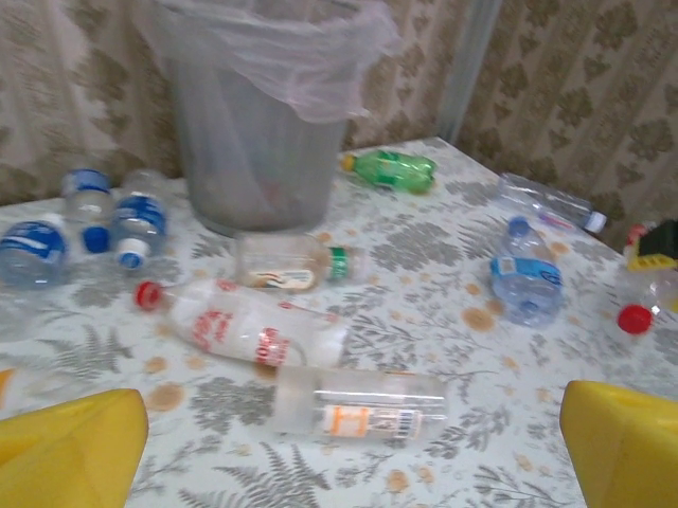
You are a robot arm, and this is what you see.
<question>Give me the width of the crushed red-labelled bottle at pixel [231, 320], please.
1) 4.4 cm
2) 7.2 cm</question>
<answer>2)</answer>
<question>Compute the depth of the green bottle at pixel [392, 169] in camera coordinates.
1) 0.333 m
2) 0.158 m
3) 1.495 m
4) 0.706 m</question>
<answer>4)</answer>
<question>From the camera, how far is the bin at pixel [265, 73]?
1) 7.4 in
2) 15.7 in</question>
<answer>2)</answer>
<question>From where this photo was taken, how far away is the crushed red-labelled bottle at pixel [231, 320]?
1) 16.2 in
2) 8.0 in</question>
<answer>1)</answer>
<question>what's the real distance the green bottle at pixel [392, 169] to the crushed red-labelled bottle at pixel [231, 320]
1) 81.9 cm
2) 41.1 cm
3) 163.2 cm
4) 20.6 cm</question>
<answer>2)</answer>
